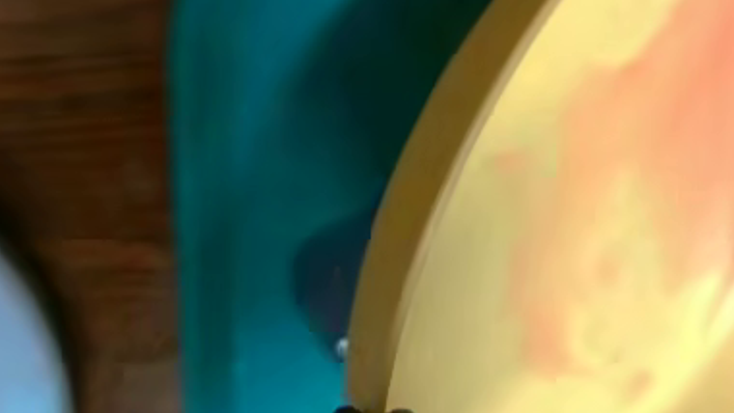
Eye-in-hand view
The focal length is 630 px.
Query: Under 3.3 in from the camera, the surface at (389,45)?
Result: no
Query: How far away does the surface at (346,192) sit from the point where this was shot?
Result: approx. 20 cm
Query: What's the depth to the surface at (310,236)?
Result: approx. 20 cm
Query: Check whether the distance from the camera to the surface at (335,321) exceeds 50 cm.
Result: no
